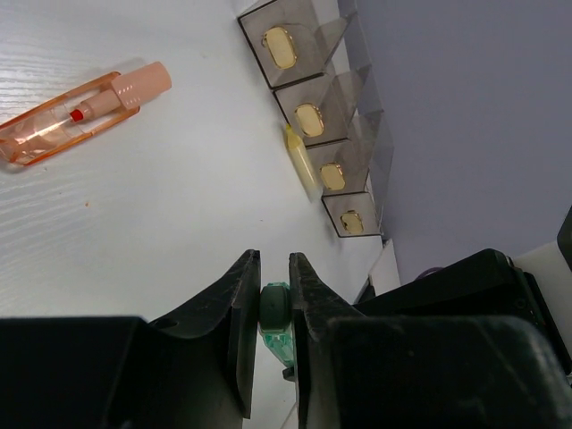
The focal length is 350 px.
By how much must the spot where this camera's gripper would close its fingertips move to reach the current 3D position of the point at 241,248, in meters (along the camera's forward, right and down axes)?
(0.161, -0.036, 0.010)

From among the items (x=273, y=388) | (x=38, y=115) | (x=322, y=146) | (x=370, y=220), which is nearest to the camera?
(x=38, y=115)

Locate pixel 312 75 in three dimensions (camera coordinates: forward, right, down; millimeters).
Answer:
(355, 24, -147)

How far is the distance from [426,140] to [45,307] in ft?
2.187

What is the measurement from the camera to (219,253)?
0.284m

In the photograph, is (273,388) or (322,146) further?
(322,146)

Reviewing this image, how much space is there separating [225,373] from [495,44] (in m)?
0.708

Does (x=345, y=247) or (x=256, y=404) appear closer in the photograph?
(x=256, y=404)

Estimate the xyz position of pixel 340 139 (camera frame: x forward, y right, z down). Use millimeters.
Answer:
(397, 60, -90)

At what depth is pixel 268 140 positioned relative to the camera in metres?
0.368

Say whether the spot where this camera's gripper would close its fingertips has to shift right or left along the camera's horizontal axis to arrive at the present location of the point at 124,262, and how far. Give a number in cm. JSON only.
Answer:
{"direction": "left", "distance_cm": 9.2}

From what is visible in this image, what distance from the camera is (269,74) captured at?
36.6 cm

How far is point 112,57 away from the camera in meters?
0.213

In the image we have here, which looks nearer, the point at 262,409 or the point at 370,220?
the point at 262,409

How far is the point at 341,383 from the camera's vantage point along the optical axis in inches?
1.21

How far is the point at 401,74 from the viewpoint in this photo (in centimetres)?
66.0

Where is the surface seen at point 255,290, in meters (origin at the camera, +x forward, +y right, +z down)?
(0.117, -0.011, 0.024)

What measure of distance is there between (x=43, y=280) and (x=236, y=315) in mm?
138

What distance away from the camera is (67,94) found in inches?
7.07

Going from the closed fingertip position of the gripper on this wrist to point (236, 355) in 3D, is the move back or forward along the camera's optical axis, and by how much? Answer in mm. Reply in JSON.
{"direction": "back", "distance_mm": 72}

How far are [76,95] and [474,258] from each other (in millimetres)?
226

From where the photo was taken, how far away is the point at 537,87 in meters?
0.575

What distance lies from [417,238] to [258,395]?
538mm

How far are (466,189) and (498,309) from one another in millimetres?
559

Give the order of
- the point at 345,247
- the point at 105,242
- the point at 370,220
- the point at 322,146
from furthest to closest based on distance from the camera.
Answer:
the point at 345,247, the point at 370,220, the point at 322,146, the point at 105,242

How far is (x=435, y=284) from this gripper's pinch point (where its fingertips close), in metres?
0.094

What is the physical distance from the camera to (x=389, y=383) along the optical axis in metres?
0.031
